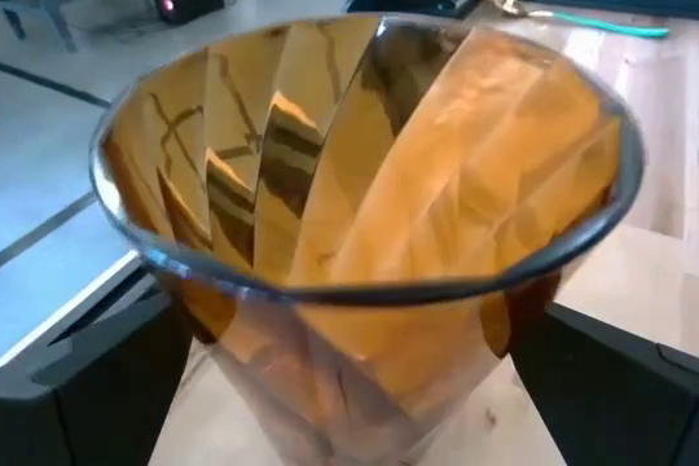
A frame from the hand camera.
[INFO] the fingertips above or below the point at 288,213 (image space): below
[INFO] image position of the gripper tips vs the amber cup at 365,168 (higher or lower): lower
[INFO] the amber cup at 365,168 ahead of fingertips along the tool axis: 48 mm
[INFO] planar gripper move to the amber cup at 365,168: 6 mm right, 28 mm up
